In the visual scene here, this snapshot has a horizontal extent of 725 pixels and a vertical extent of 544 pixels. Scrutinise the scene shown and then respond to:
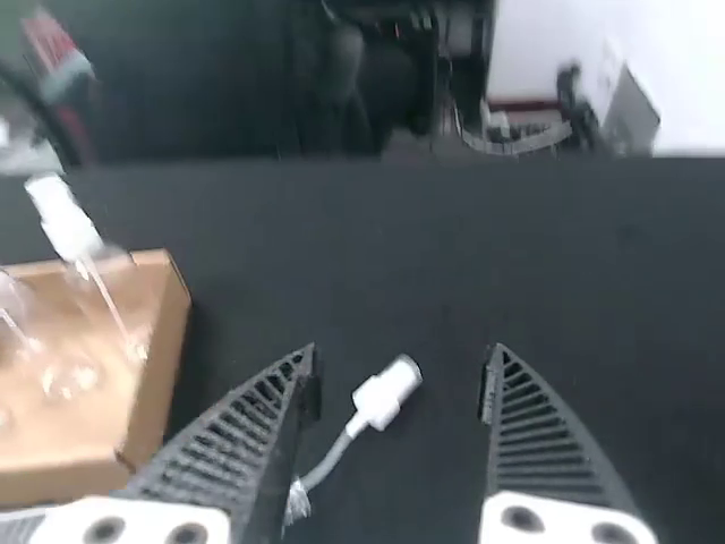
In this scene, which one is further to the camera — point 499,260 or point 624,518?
point 499,260

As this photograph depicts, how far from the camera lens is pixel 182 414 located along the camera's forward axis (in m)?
0.323

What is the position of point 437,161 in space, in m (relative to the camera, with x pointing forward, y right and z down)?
(0.449, 0.071, -0.092)

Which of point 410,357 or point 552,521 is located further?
point 410,357

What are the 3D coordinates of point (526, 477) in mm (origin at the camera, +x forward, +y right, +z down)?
(87, 29, 36)

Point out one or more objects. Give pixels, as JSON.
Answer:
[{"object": "box", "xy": [126, 385]}]

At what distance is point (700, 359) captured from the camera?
1.005 ft

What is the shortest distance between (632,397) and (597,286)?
81 millimetres

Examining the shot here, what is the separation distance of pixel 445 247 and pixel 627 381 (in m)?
0.148

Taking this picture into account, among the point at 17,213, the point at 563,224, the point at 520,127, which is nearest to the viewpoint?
the point at 563,224

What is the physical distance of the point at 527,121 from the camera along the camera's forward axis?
1.540 metres

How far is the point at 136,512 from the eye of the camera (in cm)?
7.6

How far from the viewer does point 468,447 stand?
0.951ft

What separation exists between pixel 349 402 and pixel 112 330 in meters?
0.180

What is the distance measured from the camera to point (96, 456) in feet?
0.871

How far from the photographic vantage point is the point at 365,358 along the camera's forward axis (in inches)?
13.15

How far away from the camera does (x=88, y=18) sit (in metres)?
0.652
